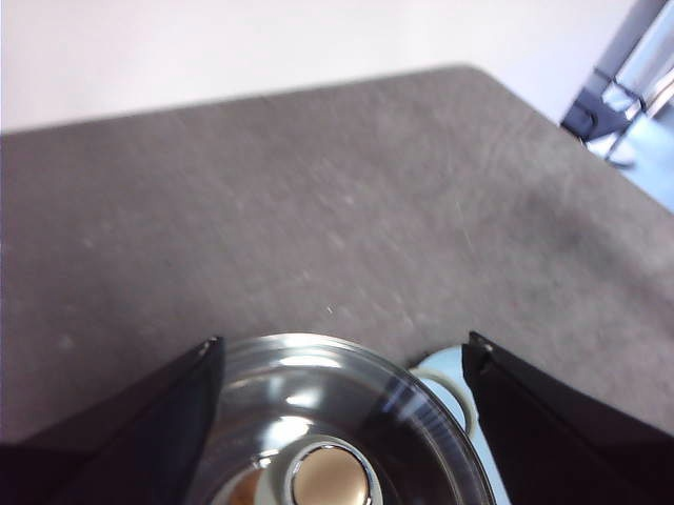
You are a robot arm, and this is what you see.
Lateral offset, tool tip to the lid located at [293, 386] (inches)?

1.5 in left.

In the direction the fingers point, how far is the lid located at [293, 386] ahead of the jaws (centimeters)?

19.0 cm.

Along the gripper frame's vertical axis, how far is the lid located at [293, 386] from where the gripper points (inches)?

5.9 in down.

